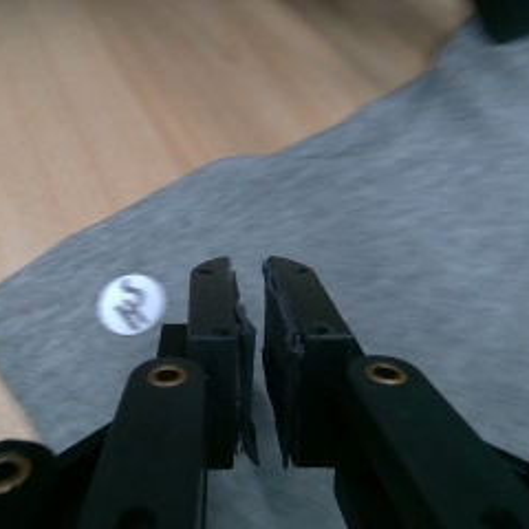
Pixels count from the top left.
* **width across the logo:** 0.8 inches.
